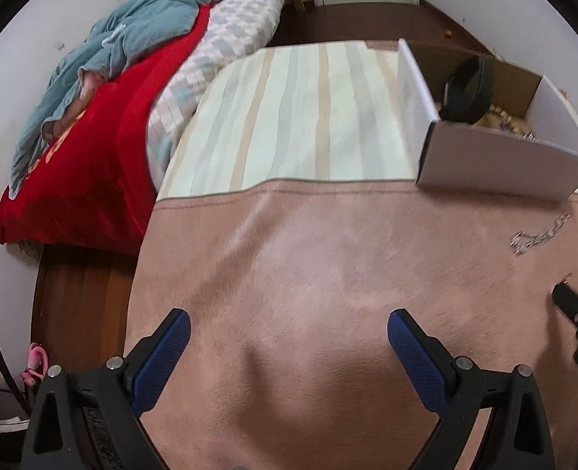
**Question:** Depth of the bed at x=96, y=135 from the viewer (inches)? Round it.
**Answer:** 11 in

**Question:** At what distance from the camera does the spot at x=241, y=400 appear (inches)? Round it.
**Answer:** 6 in

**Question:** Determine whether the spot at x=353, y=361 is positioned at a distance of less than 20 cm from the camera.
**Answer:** Yes

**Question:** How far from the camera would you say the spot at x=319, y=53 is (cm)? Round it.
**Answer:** 28 cm

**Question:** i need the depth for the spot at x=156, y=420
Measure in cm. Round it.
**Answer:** 15 cm

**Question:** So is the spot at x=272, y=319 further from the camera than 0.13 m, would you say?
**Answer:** Yes

